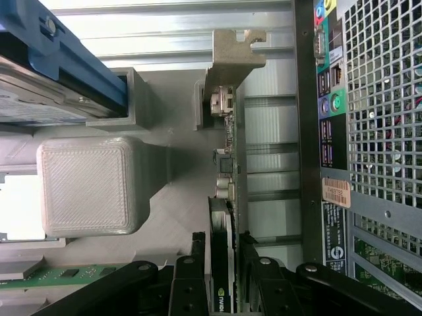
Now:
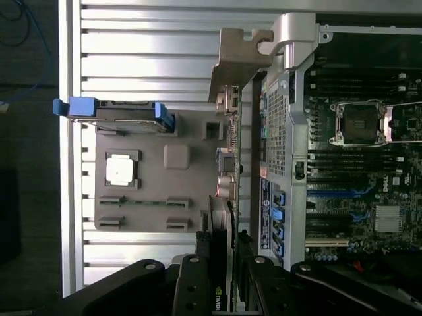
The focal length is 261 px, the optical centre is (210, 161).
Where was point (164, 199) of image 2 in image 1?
[128, 258]
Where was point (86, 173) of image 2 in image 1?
out of view
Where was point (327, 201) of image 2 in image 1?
out of view
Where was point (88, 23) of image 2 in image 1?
out of view
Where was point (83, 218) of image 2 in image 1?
out of view
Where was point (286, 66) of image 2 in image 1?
out of view
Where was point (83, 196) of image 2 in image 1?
out of view
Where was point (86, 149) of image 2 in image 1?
out of view
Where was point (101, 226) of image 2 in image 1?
out of view
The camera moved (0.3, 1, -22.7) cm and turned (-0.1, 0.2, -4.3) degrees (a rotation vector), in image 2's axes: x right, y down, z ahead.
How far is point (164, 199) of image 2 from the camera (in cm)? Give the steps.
Match in image 1: (128, 258)
Lens distortion: small
Corrected for the turn = (128, 258) rotated by (0.1, -0.2, 4.3) degrees = (120, 251)
Disparity in y = 251 - 199 = 52 px
Pixels from centre = 251 - 161 = 90 px
Depth = (focal length * move down - pixels from centre * move ahead) / disparity = (261 * 1 - 90 * (-22.7)) / 52 = (261 - (-2043)) / 52 = 2304 / 52 = 44.3 cm
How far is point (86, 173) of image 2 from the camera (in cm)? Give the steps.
Match in image 1: out of view, so can't triangulate
Depth ≈ 44.5 cm
